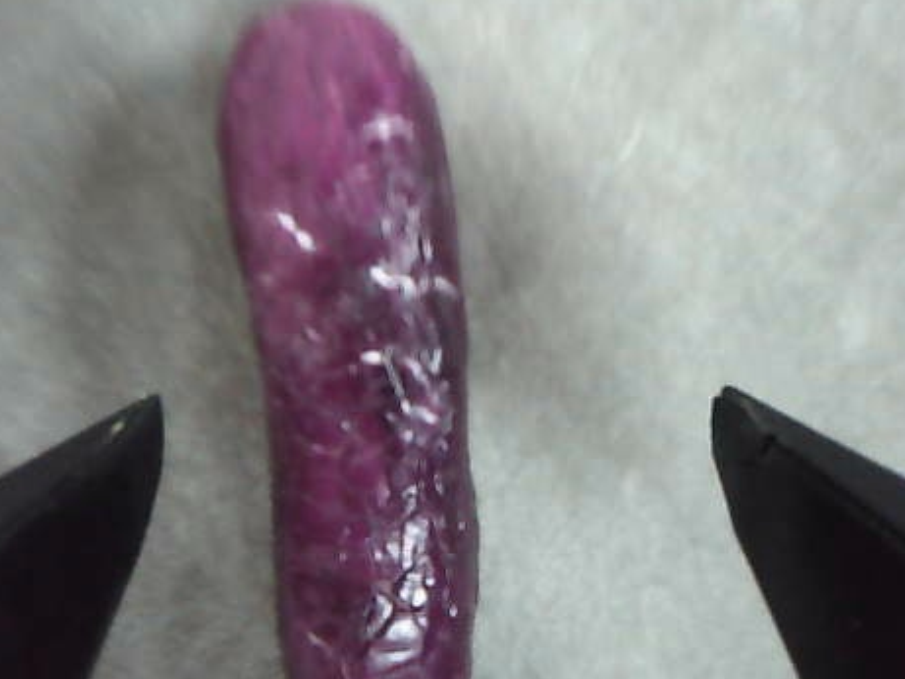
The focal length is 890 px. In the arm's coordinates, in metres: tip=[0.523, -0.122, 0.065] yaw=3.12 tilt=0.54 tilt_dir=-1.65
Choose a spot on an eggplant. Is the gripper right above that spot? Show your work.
Eggplant: at (368, 399)
Spot straight below the gripper: (438, 420)
Error right in the image ≈ -0.011 m
Error up in the image ≈ 0.004 m
Image right, in the arm's axes = (cos(yaw), sin(yaw)) = (cos(3.12), sin(3.12)) = (-1.000, 0.022)
Image up, in the arm's axes = (-sin(yaw), cos(yaw)) = (-0.022, -1.000)
Move = error right × image right + error up × image up = -0.011 × (-1.000, 0.022) + 0.004 × (-0.022, -1.000) = (0.011, -0.004) m
New position = tip + move = (0.523, -0.122) + (0.011, -0.004) = (0.534, -0.126) m
Distance to move = √(0.011² + (-0.004)²) = 0.012 m
Lined up (within 0.02 m)? 0.012 < 0.02, so yes
